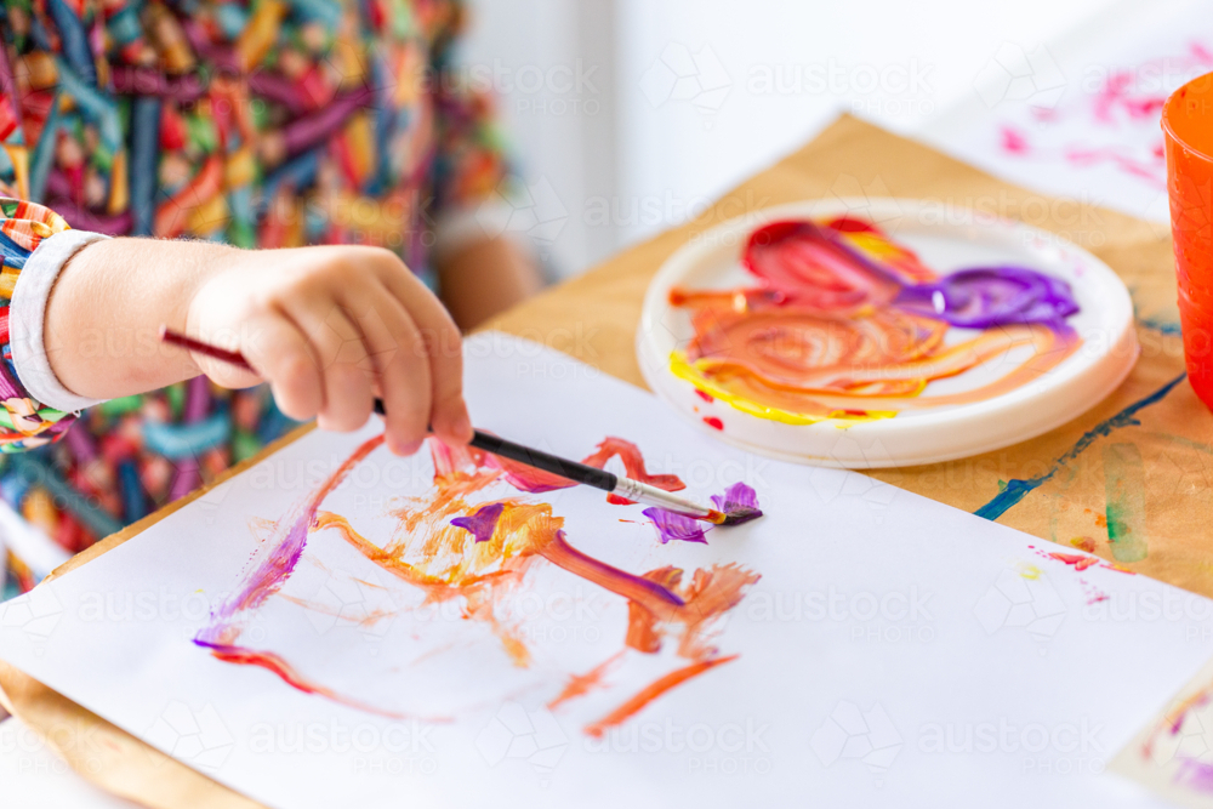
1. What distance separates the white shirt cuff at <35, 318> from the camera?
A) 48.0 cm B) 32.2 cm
A)
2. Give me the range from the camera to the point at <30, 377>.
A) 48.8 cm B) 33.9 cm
A)
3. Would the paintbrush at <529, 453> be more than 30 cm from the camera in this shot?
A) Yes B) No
A)
